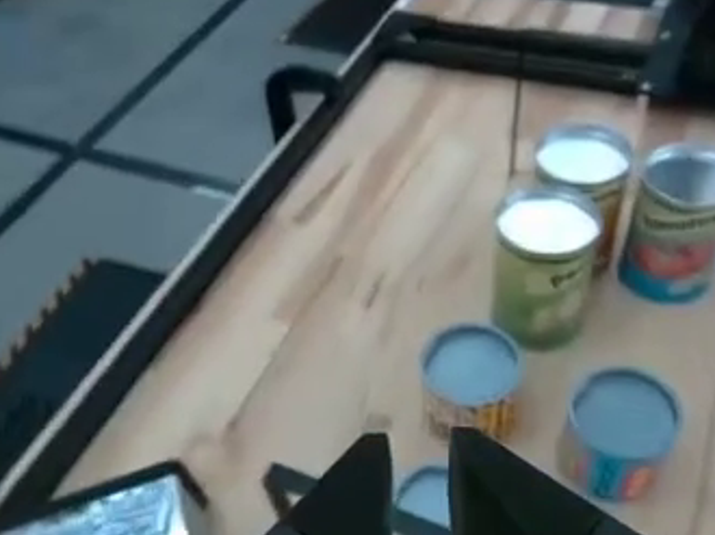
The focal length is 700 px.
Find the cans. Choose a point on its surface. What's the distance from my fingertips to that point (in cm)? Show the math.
Where the fingertips would meet: at (416, 461), depth ≈ 11.0 cm
Cans: at (551, 267), depth ≈ 44.3 cm
Ahead = object depth - fingertip depth = 44.3 - 11.0 = 33.3 cm
Right of the fingertips ≈ 11.6 cm
Down from the fingertips ≈ -6.4 cm
Total distance = √(ahead² + right² + down²) = √(33.3² + 11.6² + (-6.4)²) = 35.8 cm
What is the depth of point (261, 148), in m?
2.266
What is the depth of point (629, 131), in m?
0.725
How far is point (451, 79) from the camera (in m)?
0.823
